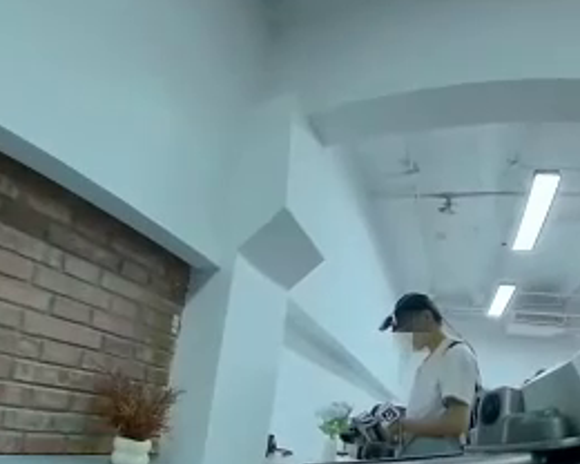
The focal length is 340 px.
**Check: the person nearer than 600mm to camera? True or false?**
false

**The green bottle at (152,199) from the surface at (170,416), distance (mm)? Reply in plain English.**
I don't see a green bottle.

